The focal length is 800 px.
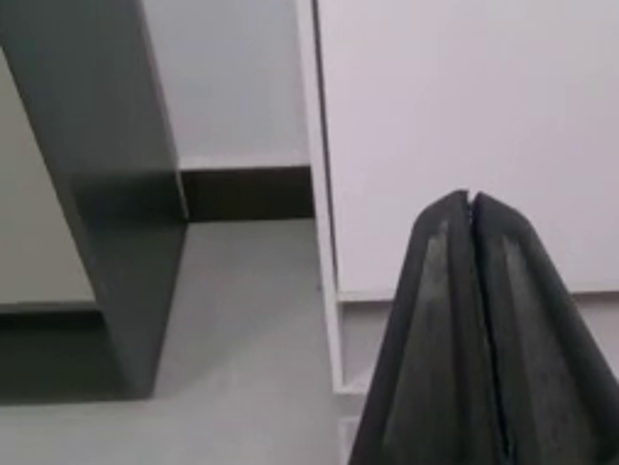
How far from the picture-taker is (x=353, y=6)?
0.494 metres

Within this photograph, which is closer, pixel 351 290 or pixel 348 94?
pixel 348 94

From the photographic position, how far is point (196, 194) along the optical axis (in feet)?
3.130

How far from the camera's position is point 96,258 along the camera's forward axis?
0.660 m

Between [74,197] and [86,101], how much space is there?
3.22 inches

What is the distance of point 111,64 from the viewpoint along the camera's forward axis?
710mm

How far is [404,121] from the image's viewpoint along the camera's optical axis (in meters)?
0.551

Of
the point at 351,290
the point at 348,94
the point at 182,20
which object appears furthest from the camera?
the point at 182,20

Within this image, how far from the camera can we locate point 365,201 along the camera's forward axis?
0.601 metres

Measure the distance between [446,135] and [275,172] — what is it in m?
0.396

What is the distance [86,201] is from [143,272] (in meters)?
0.159

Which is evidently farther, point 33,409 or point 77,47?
point 33,409

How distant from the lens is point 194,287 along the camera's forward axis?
892mm

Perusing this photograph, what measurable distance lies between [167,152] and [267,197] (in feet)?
0.430

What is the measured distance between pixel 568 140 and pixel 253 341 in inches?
16.02

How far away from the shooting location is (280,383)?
79.8cm

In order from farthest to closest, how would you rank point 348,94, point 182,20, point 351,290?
point 182,20 > point 351,290 > point 348,94

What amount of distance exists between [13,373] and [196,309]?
186 mm

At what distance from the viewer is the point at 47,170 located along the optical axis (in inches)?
23.32

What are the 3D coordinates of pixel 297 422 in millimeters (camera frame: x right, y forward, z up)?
(-11, 763, -179)

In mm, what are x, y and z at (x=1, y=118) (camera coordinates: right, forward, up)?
(-202, 562, 74)

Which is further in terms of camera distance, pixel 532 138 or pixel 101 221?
pixel 101 221

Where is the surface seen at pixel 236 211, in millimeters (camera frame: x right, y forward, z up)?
(-84, 964, 23)
